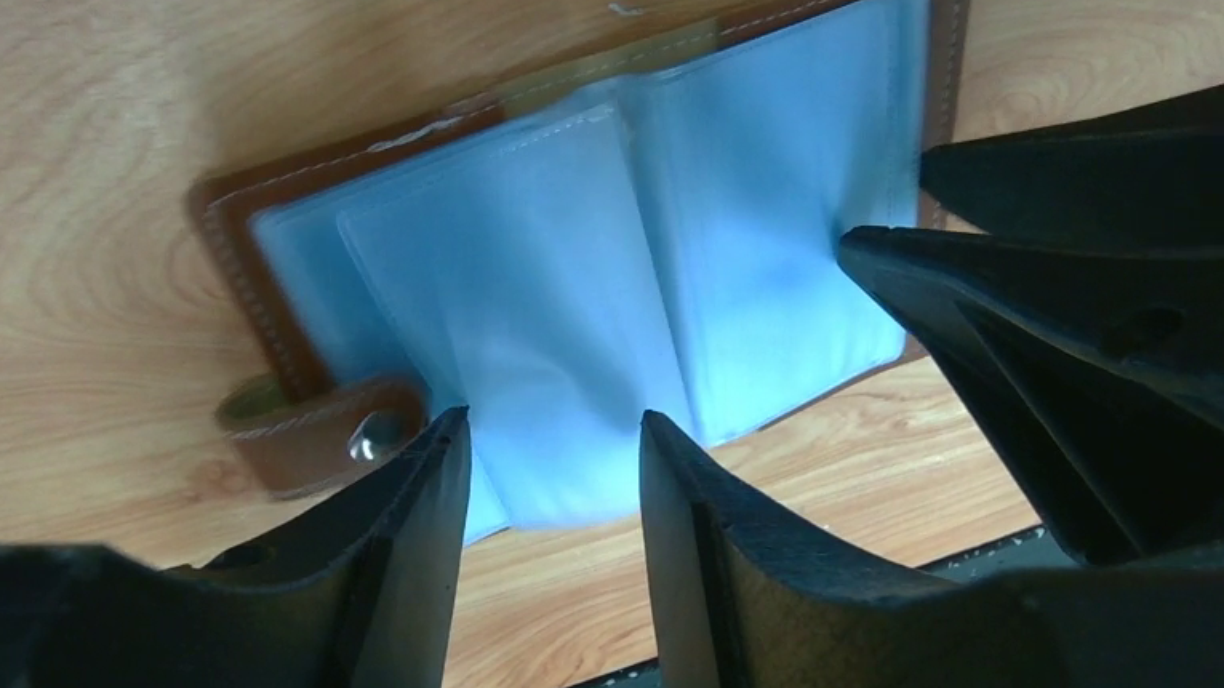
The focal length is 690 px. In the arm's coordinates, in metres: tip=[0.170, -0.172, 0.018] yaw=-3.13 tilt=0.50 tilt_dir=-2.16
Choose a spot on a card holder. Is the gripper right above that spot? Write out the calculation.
Card holder: pixel (544, 258)
Going straight down, the gripper lands at: (544, 406)
Gap right in the image: about -0.001 m
Gap up in the image: about 0.035 m
Image right, in the arm's axes = (cos(yaw), sin(yaw)) = (cos(-3.13), sin(-3.13)) = (-1.000, -0.012)
Image up, in the arm's axes = (-sin(yaw), cos(yaw)) = (0.012, -1.000)
Move = gap right * image right + gap up * image up = -0.001 * (-1.000, -0.012) + 0.035 * (0.012, -1.000) = (0.001, -0.035) m
Goal = tip + move = (0.170, -0.172) + (0.001, -0.035) = (0.171, -0.207) m
Distance to move = sqrt(0.001^2 + (-0.035)^2) = 0.035 m
Lined up (within 0.02 m)? 0.035 >= 0.02, so no
